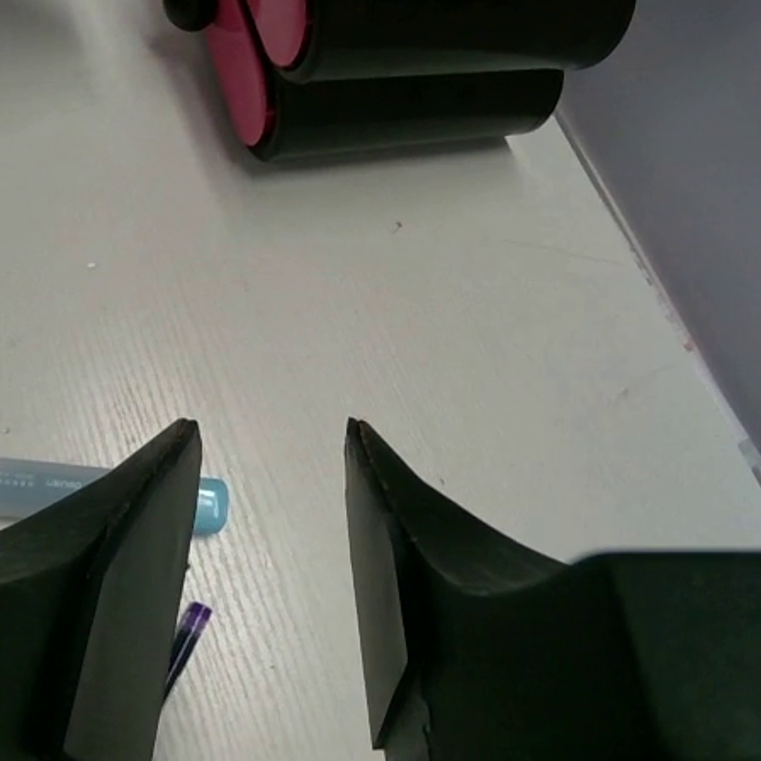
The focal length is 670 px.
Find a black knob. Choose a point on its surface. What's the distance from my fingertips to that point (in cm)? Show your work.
Where the fingertips would meet: at (271, 437), depth ≈ 14.9 cm
Black knob: at (191, 4), depth ≈ 35.4 cm
Forward = object depth - fingertip depth = 35.4 - 14.9 = 20.5 cm
Right of the fingertips ≈ -5.2 cm
Down from the fingertips ≈ -20.9 cm
Straight-line distance = sqrt(forward^2 + right^2 + down^2) = sqrt(20.5^2 + (-5.2)^2 + (-20.9)^2) = 29.7 cm
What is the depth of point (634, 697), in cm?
3.1
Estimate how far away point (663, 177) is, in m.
0.46
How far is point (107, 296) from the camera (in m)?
0.32
